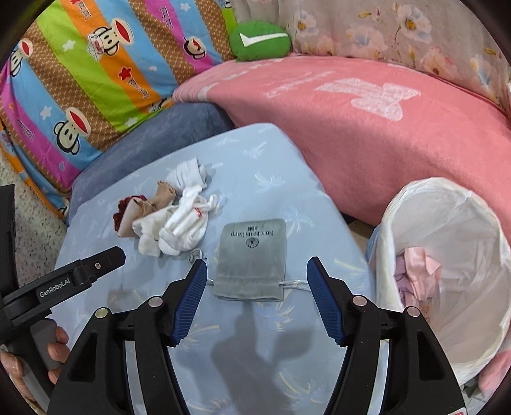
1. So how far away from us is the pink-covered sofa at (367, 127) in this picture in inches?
10.7 inches.
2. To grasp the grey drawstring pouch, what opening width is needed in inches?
3.0 inches.
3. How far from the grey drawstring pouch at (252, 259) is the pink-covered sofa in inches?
11.0 inches.
